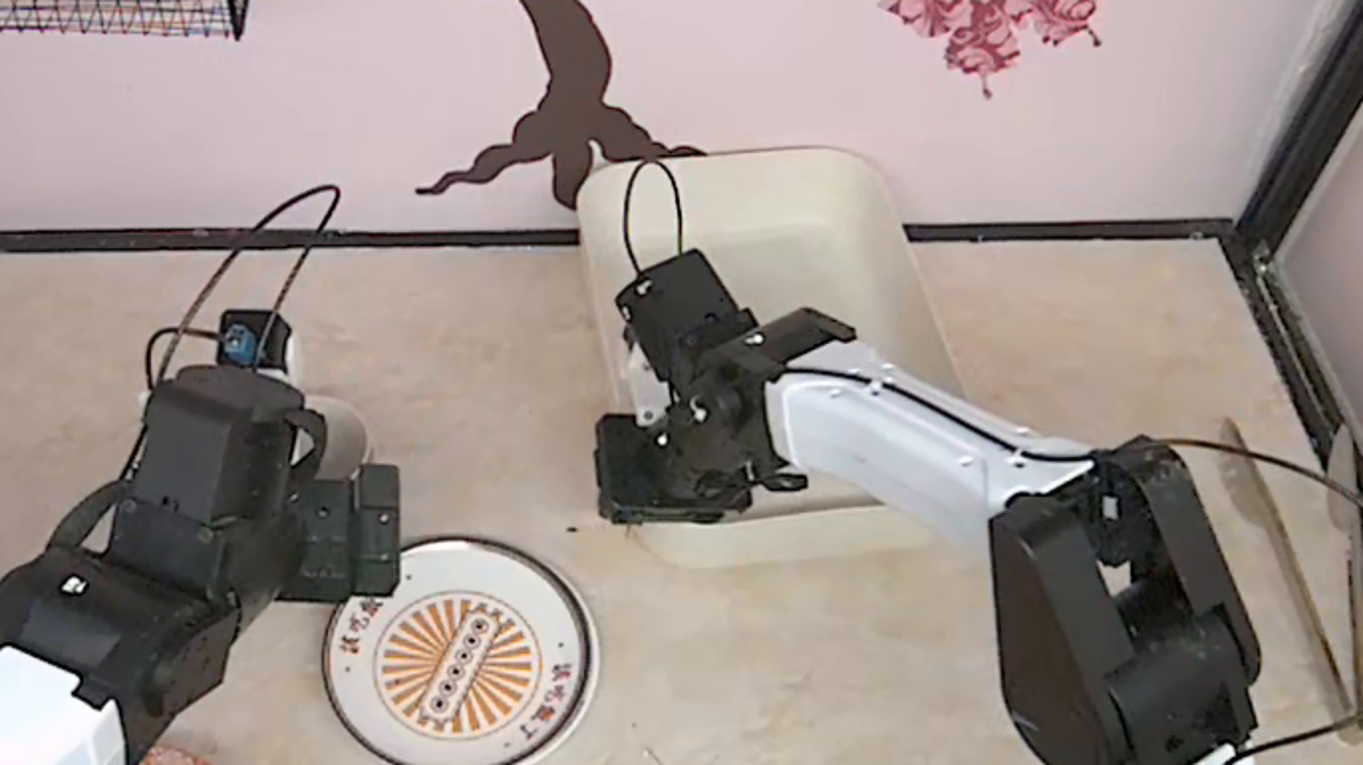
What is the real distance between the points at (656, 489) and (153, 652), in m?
0.448
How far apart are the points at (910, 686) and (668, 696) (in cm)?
16.5
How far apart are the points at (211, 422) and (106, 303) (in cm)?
65.2
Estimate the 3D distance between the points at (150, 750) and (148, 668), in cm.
4.5
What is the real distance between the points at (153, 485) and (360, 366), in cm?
55.1
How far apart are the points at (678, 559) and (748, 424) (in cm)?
26.2
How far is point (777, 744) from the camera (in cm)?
94.7
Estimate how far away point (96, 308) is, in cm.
119.1
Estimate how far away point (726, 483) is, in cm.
89.8
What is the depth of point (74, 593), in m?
0.563
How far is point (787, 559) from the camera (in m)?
1.025
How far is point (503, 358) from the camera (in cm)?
114.9
